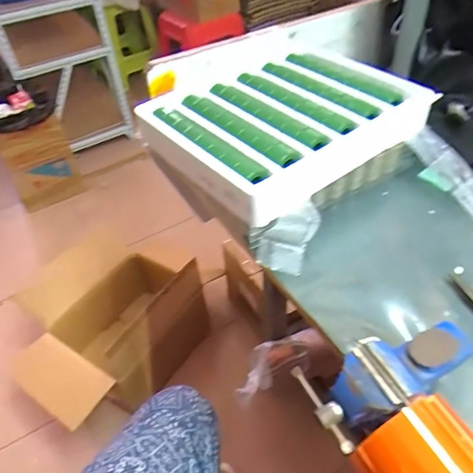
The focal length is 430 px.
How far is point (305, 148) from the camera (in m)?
0.552
